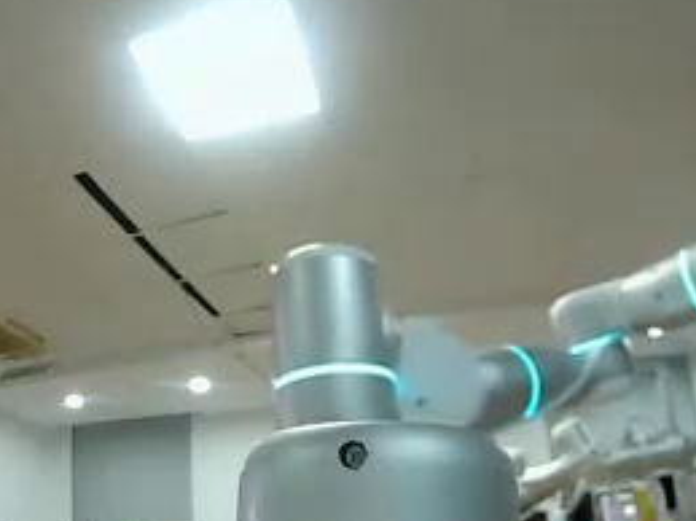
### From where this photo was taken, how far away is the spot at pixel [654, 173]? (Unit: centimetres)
271.9 cm

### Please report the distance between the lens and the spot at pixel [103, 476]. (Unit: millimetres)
5207 mm

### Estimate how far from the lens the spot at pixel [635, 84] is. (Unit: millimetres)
2180 mm

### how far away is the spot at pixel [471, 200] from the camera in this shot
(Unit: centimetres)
293.4 cm

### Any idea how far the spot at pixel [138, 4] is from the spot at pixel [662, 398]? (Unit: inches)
98.5 in

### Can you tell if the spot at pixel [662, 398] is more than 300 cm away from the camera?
No

